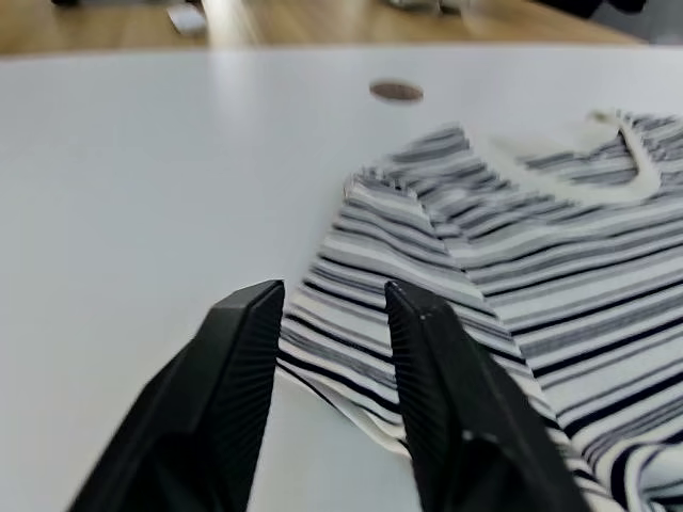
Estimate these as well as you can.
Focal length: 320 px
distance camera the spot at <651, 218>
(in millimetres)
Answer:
About 211 mm from the camera.
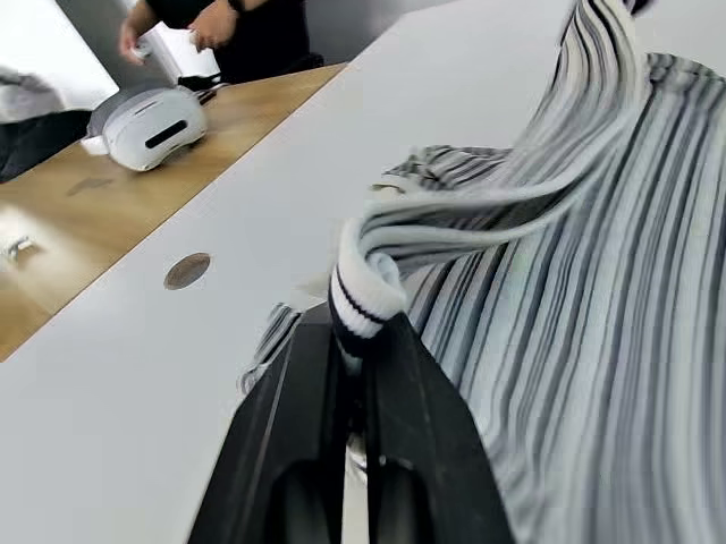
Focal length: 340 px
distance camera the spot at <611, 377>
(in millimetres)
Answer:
About 153 mm from the camera.
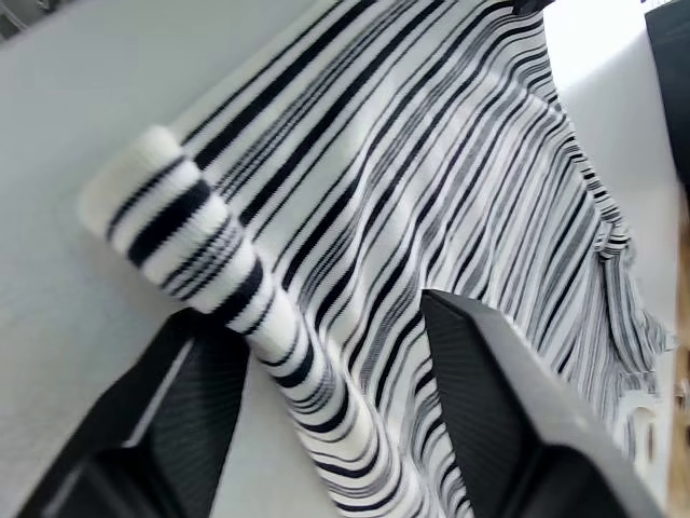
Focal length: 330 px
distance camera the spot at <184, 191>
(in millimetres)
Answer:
About 62 mm from the camera.
